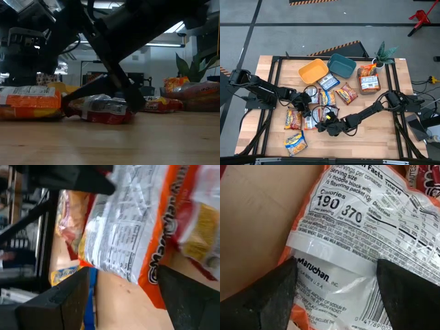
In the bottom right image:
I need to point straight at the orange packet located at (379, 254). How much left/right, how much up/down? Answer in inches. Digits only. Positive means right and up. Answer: (0.8, 0.4)
